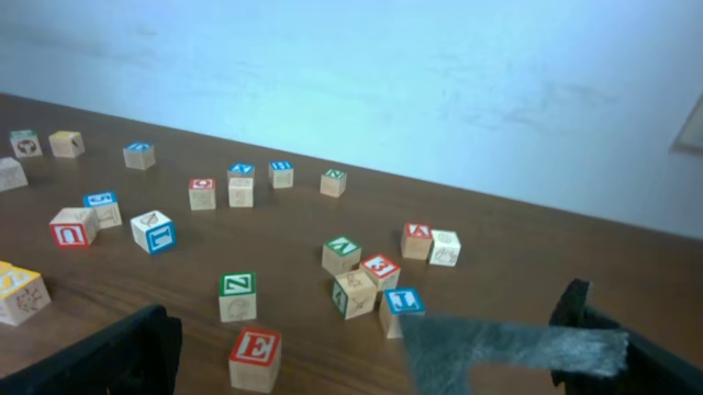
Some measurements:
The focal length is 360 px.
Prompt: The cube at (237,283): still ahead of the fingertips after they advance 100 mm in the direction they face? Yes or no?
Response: yes

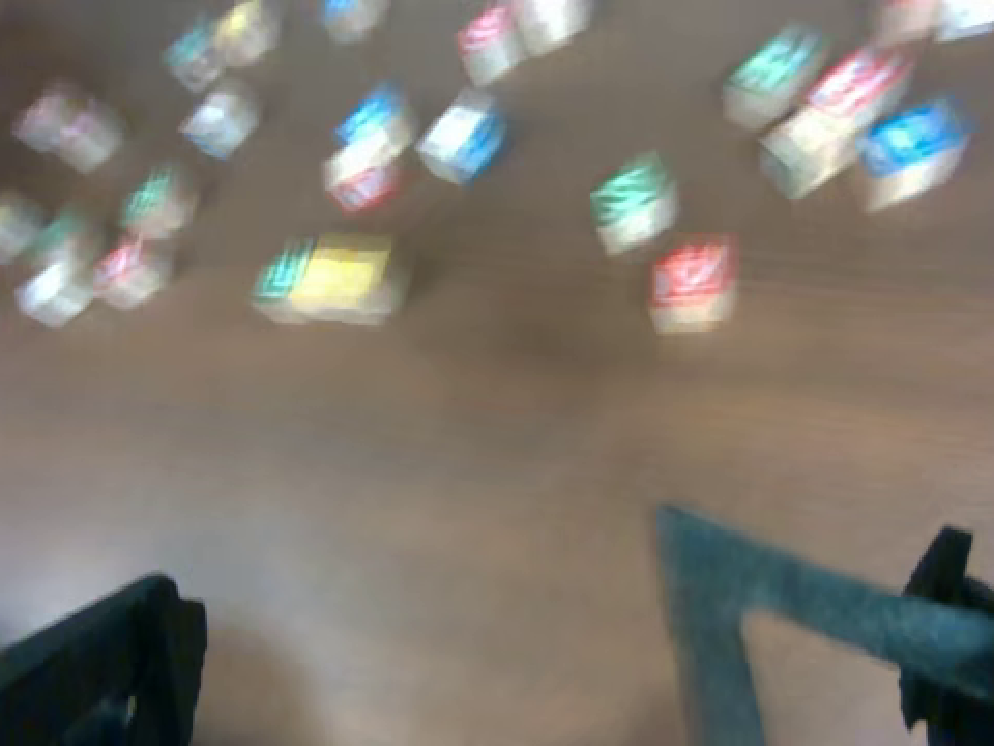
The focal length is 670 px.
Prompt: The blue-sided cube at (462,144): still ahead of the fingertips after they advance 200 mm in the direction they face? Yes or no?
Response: yes

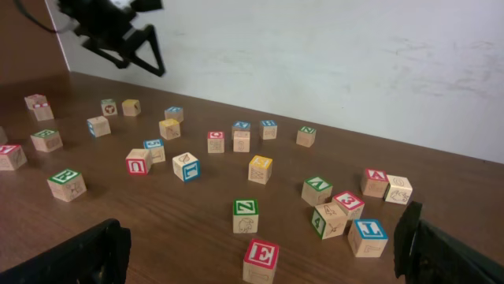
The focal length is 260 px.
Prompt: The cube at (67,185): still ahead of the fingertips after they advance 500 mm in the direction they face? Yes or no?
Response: no

